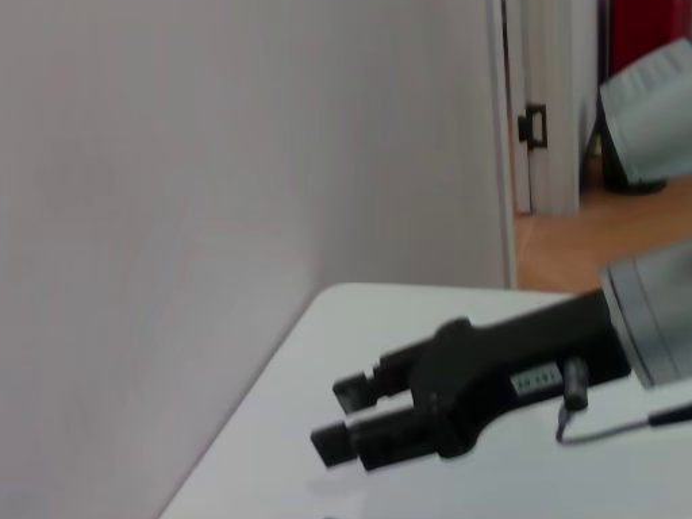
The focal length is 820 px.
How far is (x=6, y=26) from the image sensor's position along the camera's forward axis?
0.384 m

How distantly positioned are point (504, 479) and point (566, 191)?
1952 millimetres

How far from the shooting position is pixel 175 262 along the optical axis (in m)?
0.518

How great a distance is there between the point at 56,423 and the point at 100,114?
0.540 feet

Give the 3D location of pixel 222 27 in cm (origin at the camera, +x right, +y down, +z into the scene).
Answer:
(-8.2, -15.5, 55.5)

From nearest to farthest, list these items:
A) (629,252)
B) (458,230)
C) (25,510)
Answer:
1. (25,510)
2. (458,230)
3. (629,252)

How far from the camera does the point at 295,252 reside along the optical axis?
676 millimetres

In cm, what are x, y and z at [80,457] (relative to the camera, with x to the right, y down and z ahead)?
(-14.4, 10.7, 45.1)

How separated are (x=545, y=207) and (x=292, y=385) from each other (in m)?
1.907

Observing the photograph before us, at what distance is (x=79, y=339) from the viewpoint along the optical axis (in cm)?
44.3

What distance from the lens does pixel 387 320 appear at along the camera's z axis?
0.648 m

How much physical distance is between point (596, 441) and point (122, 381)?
0.940ft

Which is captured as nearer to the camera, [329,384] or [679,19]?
[329,384]

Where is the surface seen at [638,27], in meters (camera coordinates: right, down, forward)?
(0.914, -0.726, 2.588)

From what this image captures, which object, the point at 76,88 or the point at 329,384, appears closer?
the point at 76,88

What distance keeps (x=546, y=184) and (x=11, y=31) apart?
2089mm

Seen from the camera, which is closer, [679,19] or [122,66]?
[122,66]

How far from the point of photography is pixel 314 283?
0.713 m

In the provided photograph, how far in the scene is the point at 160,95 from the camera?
0.494m

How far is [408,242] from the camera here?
0.960 metres

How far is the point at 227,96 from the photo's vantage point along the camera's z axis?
22.24 inches

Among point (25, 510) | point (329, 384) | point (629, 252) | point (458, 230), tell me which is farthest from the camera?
point (629, 252)

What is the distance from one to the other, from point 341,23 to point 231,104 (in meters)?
0.209
